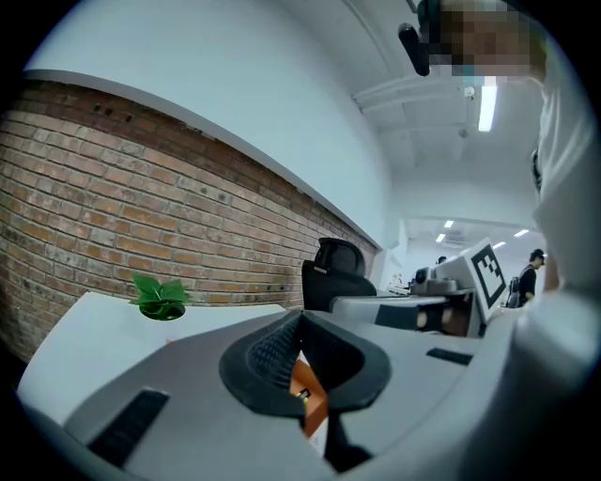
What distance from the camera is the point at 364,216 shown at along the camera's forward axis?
1.474 metres

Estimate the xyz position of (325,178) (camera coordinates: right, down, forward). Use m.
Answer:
(0.160, -0.418, 0.900)

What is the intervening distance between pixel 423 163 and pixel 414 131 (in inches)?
36.44

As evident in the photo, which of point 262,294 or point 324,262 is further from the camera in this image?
point 262,294

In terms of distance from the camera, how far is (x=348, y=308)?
115 millimetres

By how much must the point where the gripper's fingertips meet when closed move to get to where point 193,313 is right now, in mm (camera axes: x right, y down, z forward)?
(-383, 202, 283)

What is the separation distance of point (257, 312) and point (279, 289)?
12.84 inches

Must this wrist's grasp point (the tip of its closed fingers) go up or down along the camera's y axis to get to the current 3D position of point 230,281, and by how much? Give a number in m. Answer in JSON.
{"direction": "down", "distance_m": 0.156}

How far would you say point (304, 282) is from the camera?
2.838 feet

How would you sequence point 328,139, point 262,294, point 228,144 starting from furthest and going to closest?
point 328,139, point 262,294, point 228,144

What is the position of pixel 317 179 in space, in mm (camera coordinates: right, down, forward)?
(103, -380, 848)

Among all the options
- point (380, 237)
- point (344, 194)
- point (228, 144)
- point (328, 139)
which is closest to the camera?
point (228, 144)

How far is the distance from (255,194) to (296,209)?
0.303 meters

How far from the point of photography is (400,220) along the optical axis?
2264mm

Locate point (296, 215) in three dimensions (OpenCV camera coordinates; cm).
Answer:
(-3.5, -16.4, 93.6)

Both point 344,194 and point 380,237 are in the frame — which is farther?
point 380,237

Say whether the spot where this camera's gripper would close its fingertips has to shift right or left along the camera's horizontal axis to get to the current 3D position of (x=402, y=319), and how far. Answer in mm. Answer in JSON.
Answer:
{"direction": "right", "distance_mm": 75}

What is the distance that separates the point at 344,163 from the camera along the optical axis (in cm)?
106.4

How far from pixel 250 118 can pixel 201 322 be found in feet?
2.685

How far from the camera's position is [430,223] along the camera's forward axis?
3920 millimetres

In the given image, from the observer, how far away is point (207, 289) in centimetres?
57.5

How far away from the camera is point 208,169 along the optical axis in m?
0.528

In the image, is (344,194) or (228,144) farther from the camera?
(344,194)

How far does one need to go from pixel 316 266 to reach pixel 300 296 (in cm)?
45.8

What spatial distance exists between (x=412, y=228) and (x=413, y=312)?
583.7 centimetres

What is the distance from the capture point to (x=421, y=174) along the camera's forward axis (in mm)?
2166

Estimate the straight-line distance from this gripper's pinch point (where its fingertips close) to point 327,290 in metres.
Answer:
0.622
